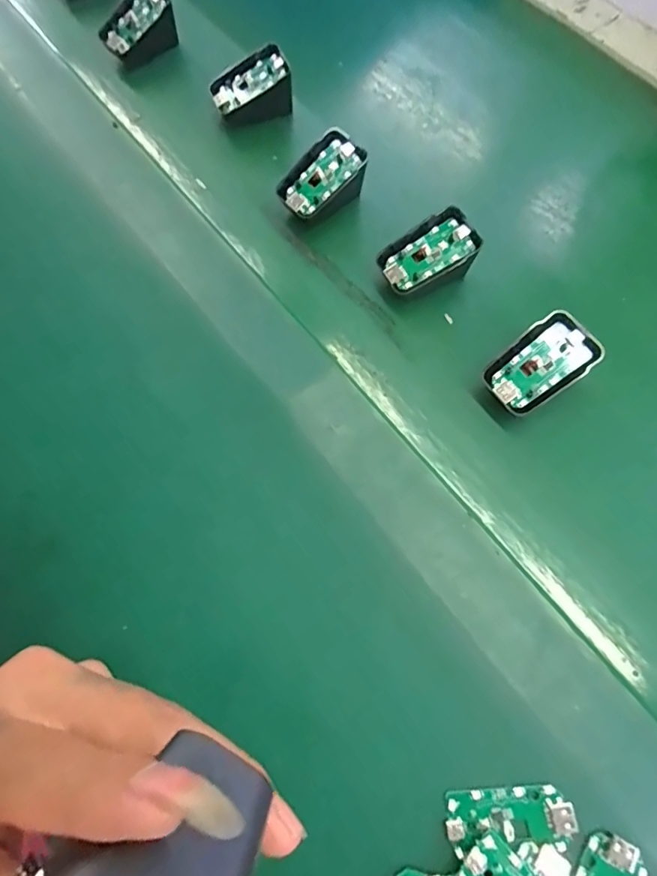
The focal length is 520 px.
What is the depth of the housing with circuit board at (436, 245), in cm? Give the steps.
Opposite edges: (388, 287), (474, 228)
True size ≈ 7.6 cm
Apparent size = √((474 - 388)² + (287 - 228)²) = 104 px
Depth = focal length · true size / apparent size = 520 · 7.6 / 104 = 38.0 cm
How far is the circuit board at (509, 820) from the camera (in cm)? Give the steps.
Opposite edges: (445, 826), (576, 815)
True size ≈ 6.8 cm
Apparent size = √((576 - 445)² + (826 - 815)²) = 131 px
Depth = focal length · true size / apparent size = 520 · 6.8 / 131 = 27.0 cm
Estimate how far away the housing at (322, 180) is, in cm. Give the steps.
Opposite edges: (291, 214), (359, 146)
True size ≈ 7.6 cm
Apparent size = √((359 - 291)² + (214 - 146)²) = 96 px
Depth = focal length · true size / apparent size = 520 · 7.6 / 96 = 41.2 cm
